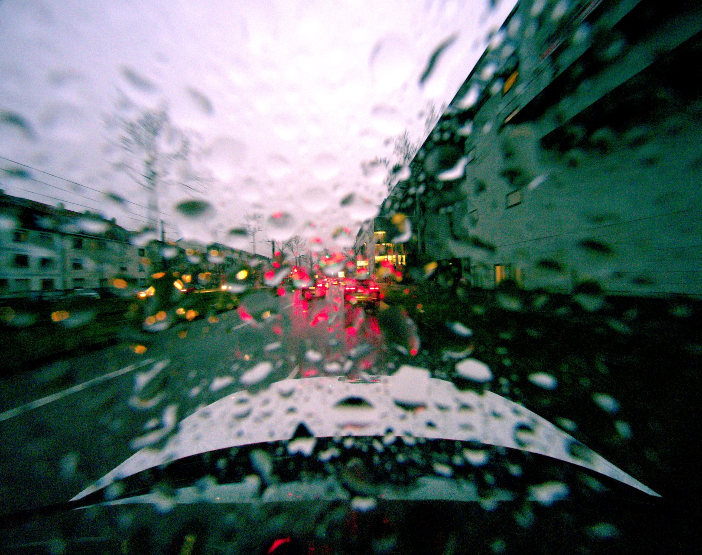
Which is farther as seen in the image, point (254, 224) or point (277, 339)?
point (254, 224)

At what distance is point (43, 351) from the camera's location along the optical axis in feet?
17.4

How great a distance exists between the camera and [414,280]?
44.8m

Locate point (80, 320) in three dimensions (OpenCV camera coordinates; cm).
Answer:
(-1079, 173, 1027)

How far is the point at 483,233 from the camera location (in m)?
23.6

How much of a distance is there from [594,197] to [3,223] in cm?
5649

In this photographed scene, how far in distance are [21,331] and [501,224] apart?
26.1 m

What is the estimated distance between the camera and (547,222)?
54.4ft

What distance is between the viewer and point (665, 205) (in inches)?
421

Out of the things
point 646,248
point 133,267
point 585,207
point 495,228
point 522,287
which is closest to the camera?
point 646,248

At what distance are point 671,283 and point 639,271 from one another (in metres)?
1.23

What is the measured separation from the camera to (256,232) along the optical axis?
23.4 m

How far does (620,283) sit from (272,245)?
2751cm

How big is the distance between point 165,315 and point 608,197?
827 inches

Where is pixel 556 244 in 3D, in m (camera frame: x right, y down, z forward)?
(12.21, -1.92, 15.98)

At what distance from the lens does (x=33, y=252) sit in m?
34.1

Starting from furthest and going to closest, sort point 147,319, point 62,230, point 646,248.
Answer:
point 62,230 > point 646,248 > point 147,319

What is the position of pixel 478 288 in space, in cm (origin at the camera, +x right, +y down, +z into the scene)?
(1163, 116, 2487)

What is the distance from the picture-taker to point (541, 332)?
222 inches

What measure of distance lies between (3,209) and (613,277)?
194ft

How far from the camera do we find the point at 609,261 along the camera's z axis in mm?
12897

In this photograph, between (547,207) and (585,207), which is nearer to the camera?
(585,207)

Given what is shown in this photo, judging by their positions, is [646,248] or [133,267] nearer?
[646,248]
